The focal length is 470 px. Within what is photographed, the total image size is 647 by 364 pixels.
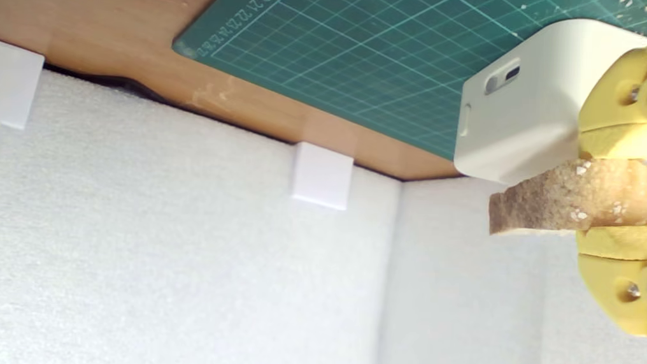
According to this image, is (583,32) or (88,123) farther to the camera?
(88,123)

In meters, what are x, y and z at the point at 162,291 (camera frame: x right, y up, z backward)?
(-0.153, -0.104, -0.458)

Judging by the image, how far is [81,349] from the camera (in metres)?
0.42

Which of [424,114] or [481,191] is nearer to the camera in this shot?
[424,114]

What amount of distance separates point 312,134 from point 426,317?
0.25 metres

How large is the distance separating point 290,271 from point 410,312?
6.12 inches

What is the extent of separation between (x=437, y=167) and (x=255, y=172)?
0.669 ft

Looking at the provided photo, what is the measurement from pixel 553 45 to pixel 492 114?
0.05 metres

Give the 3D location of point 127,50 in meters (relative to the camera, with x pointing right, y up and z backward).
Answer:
(-0.150, 0.100, -0.374)

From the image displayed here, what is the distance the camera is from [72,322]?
0.41 metres

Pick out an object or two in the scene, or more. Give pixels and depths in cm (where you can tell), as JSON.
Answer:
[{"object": "block", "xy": [528, 109], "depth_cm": 24.5}, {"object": "bread", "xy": [572, 201]}]

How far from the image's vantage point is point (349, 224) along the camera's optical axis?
0.58 m

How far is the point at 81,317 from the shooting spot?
0.42 meters

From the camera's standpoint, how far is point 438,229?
564 mm

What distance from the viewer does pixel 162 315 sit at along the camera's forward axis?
0.46m

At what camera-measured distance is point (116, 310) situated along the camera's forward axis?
0.43 metres

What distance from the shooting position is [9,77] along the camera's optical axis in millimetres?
385

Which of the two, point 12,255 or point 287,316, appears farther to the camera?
point 287,316
